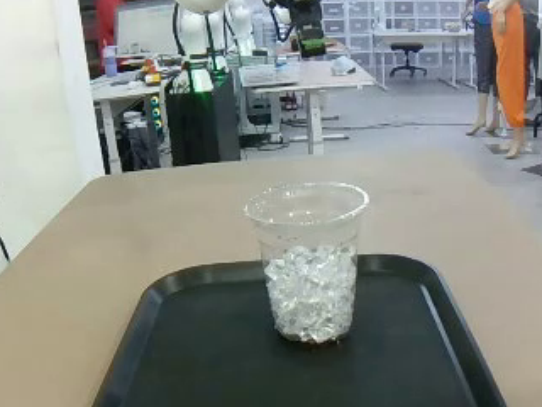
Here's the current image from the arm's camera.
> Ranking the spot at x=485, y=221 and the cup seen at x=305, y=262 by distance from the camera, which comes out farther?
spot at x=485, y=221
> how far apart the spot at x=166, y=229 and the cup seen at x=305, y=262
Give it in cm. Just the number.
34.1
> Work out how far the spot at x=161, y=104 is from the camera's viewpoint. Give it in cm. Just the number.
333.8
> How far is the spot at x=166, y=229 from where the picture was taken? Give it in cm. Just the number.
71.9
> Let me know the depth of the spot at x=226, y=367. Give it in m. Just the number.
0.422
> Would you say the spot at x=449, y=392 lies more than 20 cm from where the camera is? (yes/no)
Yes
